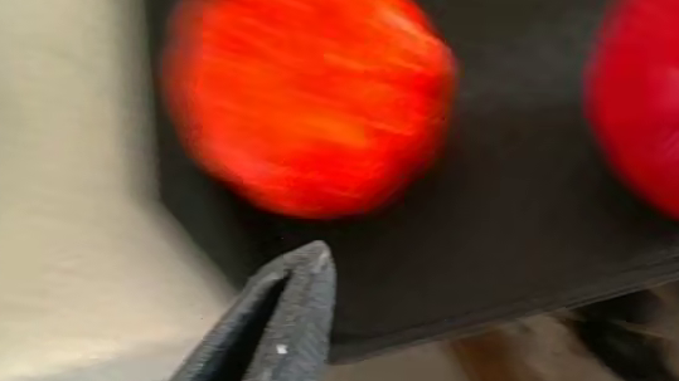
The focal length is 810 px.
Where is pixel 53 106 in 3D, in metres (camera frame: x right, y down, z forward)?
(-0.120, -0.035, 0.403)

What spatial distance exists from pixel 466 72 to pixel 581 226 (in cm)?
7.7

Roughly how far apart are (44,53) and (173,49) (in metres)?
0.110

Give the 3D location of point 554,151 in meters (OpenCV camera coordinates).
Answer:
(0.076, -0.015, 0.286)

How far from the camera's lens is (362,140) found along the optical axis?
9.96 inches

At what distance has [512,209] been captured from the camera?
0.281 metres

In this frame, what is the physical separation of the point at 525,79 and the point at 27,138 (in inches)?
8.72

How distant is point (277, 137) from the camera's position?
25.5cm

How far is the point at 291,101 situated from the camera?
0.840ft

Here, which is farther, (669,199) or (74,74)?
(74,74)

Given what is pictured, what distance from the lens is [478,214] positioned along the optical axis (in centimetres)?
28.4

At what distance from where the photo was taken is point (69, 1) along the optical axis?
425 millimetres

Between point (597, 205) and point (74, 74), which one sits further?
point (74, 74)

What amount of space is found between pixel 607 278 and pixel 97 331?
20.4 centimetres

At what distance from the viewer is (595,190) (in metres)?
0.275

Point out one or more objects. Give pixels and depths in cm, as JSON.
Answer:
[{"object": "black tray", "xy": [500, 252], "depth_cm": 27.5}]

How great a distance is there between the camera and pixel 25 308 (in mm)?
365
